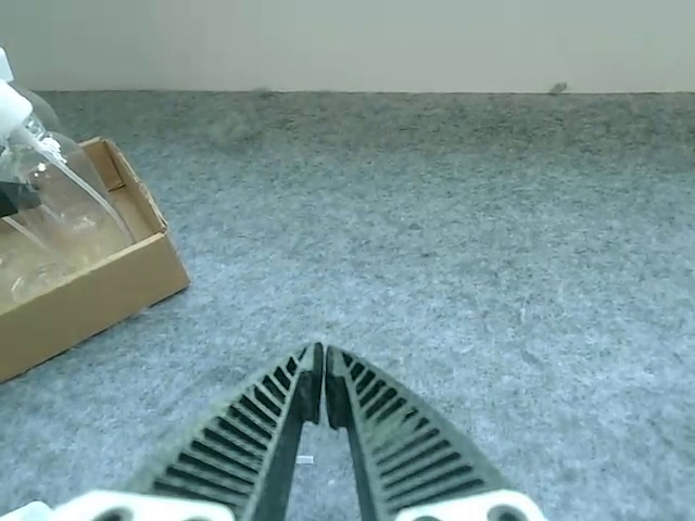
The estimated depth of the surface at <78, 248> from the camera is 12 inches.
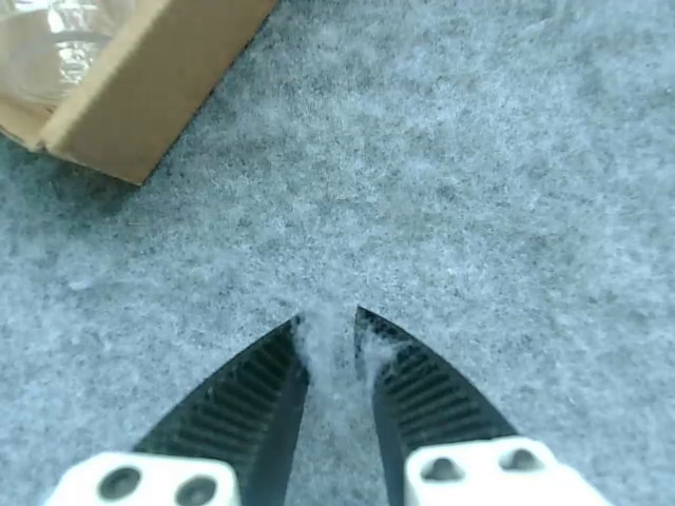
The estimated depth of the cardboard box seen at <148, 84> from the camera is 4 inches.
